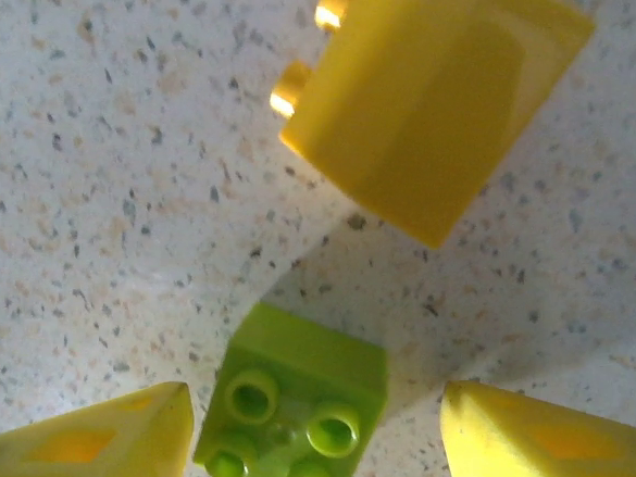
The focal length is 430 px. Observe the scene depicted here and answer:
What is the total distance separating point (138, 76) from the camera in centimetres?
8.7

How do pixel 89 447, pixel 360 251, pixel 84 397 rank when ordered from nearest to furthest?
pixel 89 447, pixel 360 251, pixel 84 397

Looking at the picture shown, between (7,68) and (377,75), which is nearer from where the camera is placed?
(377,75)

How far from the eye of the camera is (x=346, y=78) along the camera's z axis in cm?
6.2

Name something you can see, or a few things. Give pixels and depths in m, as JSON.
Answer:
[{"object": "yellow brick", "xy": [438, 99], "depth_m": 0.052}, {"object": "lime brick", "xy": [285, 388], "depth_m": 0.079}]

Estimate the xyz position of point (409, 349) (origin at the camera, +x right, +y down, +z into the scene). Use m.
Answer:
(0.020, 0.025, 0.094)

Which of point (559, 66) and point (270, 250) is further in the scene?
point (270, 250)

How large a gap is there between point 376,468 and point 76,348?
0.08 m

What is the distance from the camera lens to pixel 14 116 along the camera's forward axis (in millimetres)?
93

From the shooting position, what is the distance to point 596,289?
8.5 centimetres

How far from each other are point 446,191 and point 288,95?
3.4 centimetres

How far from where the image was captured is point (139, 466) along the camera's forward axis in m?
0.07

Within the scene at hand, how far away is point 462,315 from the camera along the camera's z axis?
0.297 feet

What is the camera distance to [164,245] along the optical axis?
3.78 inches

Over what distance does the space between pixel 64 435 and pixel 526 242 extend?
0.298ft

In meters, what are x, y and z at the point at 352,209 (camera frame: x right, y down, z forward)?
(0.007, -0.006, 0.088)

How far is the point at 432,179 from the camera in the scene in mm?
54
